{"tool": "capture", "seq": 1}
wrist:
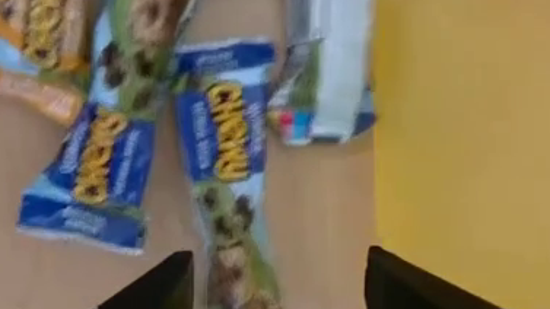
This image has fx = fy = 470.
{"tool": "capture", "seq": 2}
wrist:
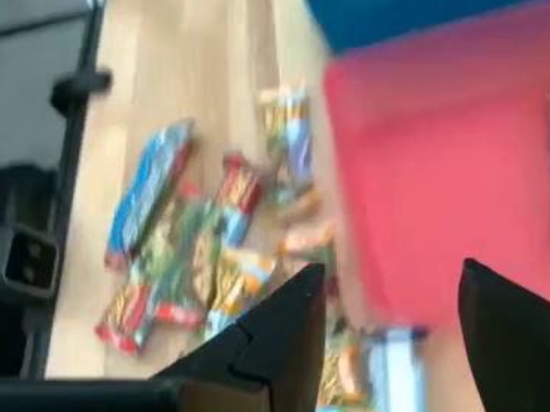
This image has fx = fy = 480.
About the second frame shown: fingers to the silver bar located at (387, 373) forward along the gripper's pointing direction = 125mm
